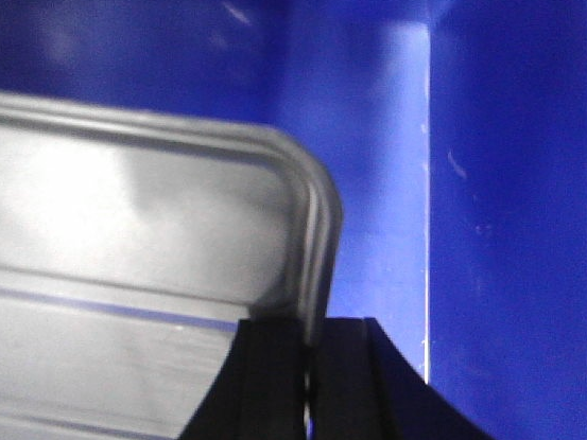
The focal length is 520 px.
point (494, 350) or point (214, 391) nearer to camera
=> Point (214, 391).
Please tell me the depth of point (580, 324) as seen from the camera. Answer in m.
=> 0.226m.
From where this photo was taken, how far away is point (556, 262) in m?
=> 0.244m.
